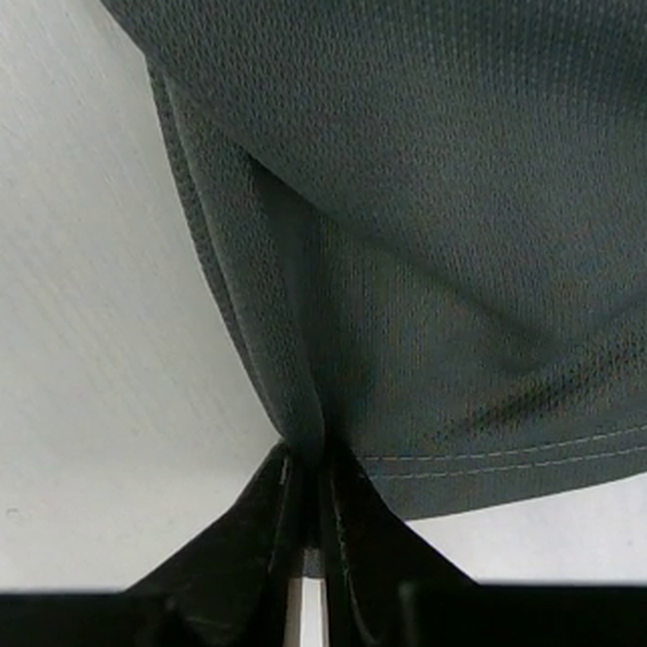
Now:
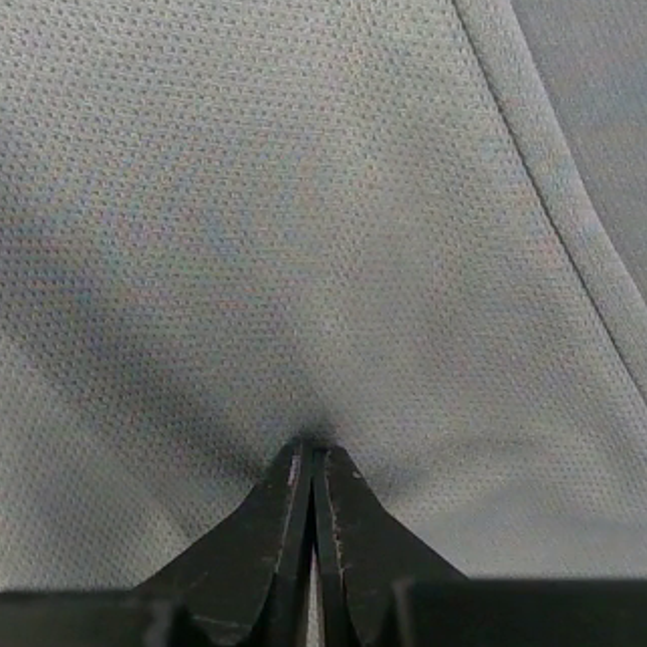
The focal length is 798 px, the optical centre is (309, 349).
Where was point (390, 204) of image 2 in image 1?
out of view
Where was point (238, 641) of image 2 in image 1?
on the gripper
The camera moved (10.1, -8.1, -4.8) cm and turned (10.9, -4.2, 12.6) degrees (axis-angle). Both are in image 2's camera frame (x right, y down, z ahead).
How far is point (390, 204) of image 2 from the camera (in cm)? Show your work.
In image 1: out of view, so can't triangulate
Depth ≈ 12.5 cm
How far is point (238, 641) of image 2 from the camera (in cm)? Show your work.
In image 1: it moves with the camera, so can't triangulate
Depth ≈ 4.0 cm
